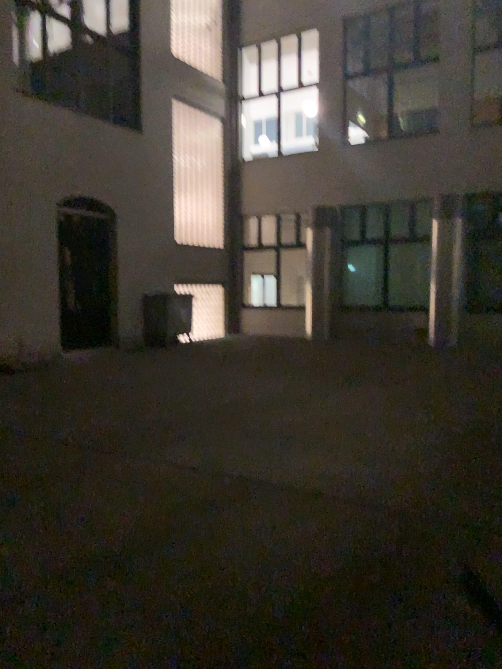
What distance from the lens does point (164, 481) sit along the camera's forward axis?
382 centimetres

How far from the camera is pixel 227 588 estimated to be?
2.57 metres

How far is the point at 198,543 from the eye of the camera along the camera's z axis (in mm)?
2984

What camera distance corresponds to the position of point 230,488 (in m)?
3.69

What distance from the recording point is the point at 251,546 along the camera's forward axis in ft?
9.73

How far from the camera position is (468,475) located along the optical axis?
3764mm

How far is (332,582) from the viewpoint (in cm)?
262

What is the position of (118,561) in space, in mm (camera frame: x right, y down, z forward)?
(-676, 1201, 2846)

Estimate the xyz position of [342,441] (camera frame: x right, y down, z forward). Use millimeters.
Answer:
(711, 880, 4277)

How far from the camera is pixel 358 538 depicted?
9.93 feet

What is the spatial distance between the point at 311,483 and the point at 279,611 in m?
1.32

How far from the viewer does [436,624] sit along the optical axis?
7.59ft

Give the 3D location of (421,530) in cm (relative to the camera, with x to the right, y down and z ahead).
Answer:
(95, 112, 308)

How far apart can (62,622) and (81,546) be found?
0.65 metres
